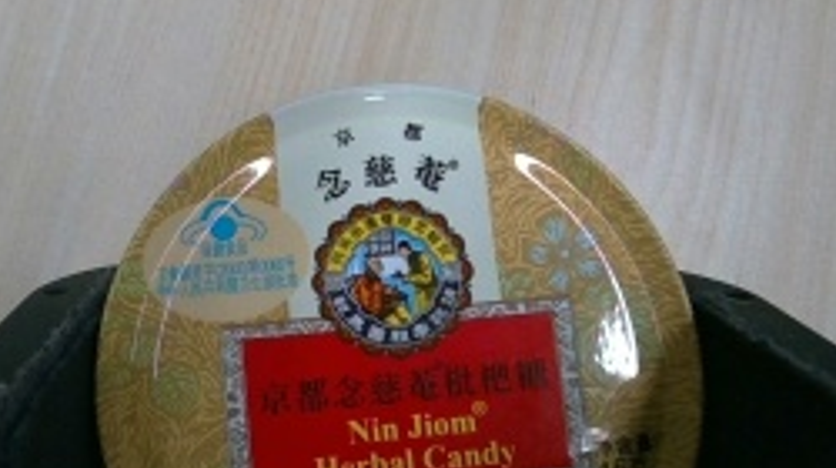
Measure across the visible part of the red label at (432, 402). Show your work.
Physical size ≈ 3.5 cm
Edges: (250, 420), (559, 390)
Size in pixels = √((559 - 250)² + (420 - 390)²) = 310 px
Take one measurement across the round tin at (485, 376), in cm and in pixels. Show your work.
Physical size ≈ 6.7 cm
Edges: (101, 376), (697, 376)
Size in pixels = 697 - 101 = 596 px
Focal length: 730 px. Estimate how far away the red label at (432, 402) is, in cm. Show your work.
Distance from the camera = focal length × physical size / size in pixels = 730 × 3.5 / 310 = 8.2 cm
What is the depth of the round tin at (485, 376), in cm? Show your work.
Distance from the camera = focal length × physical size / size in pixels = 730 × 6.7 / 596 = 8.2 cm
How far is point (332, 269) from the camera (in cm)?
8.1
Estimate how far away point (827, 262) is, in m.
0.158
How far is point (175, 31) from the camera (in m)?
0.163
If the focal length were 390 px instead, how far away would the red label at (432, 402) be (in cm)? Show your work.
Distance from the camera = focal length × physical size / size in pixels = 390 × 3.5 / 310 = 4.4 cm
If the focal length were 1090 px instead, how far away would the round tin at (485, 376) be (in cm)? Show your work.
Distance from the camera = focal length × physical size / size in pixels = 1090 × 6.7 / 596 = 12.3 cm
